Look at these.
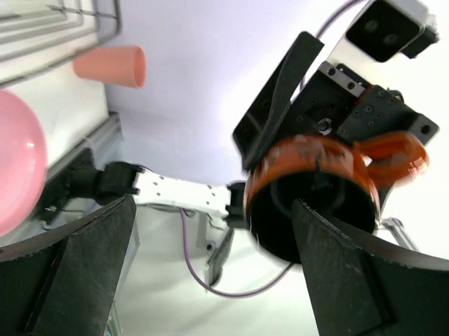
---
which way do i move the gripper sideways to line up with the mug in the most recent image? right
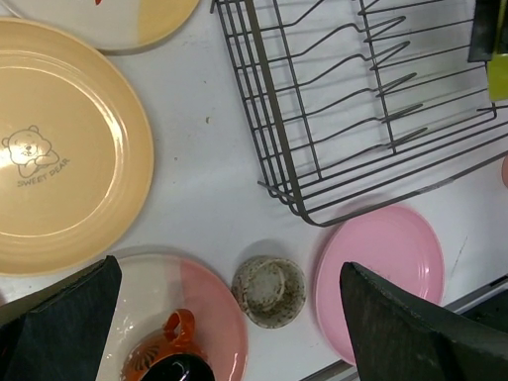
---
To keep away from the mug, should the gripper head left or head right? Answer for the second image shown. right
